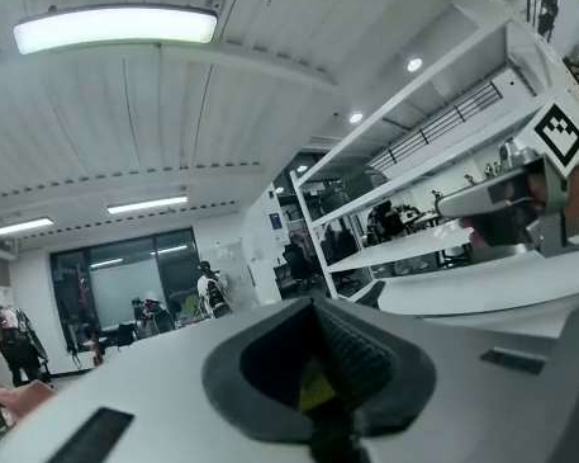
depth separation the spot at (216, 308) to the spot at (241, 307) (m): 0.99
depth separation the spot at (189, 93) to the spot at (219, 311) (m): 1.69
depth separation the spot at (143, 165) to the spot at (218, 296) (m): 1.04
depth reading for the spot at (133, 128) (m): 1.55
